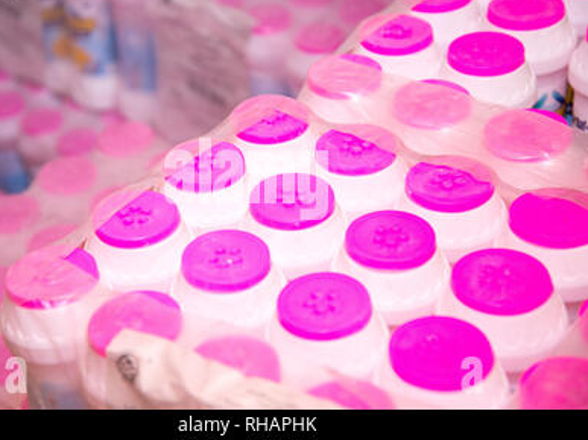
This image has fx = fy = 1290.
[request] Can you estimate how long the pink plastic bottle cap at 502,282 is, in cm? Tell me briefly.
[reply] Looks like 4.1 cm.
[request] Distance between the magenta screw cap at 439,352 and the pink plastic bottle cap at 502,282 please
Use cm. Tell me briefly.
[reply] My estimate is 4.6 cm.
[request] How long is the magenta screw cap at 439,352 at its longest point, in cm? Tell me briefly.
[reply] Estimated 3.9 cm.
[request] From the camera, how far is the magenta screw cap at 439,352, in cm? Tell me briefly.
[reply] The depth is 49.3 cm.
